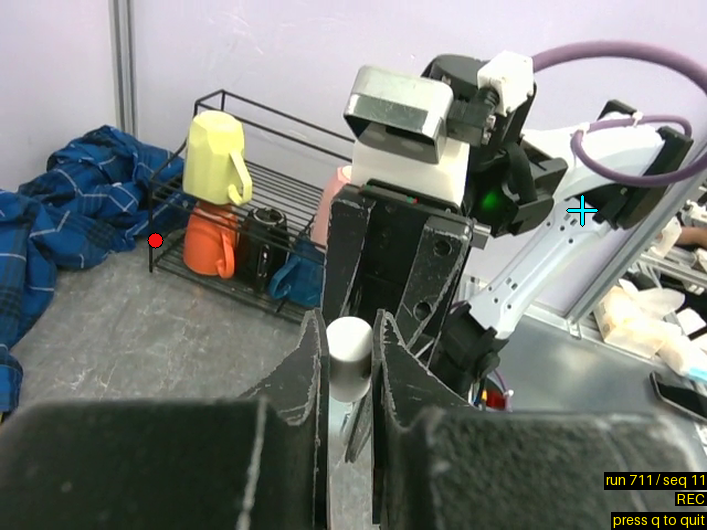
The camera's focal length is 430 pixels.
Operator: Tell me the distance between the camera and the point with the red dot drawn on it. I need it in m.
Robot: 0.723 metres
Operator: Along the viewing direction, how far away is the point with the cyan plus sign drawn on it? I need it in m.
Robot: 0.514 metres
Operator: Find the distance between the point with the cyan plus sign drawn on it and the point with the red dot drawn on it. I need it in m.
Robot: 0.645 metres
